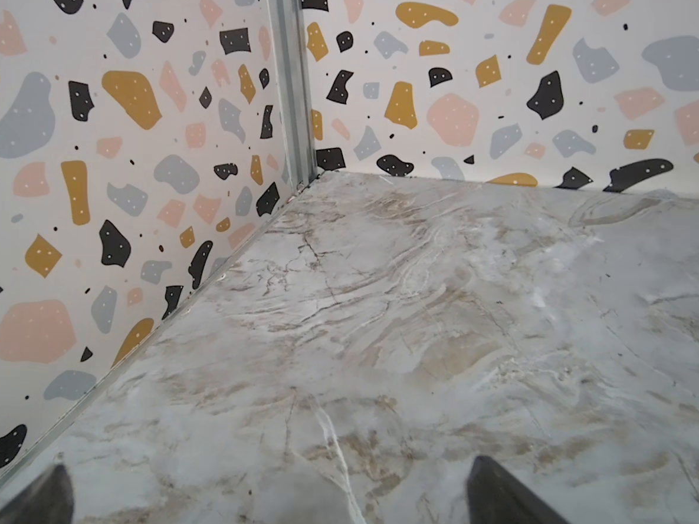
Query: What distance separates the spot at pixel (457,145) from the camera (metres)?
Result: About 0.53 metres
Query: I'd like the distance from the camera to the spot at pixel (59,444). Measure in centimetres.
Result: About 23 centimetres
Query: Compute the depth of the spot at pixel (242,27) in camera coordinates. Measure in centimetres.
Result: About 45 centimetres
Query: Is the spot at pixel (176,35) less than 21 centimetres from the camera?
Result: Nope
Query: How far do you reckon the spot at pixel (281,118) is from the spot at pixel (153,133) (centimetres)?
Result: About 22 centimetres
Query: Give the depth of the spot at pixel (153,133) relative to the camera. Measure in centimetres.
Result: About 35 centimetres
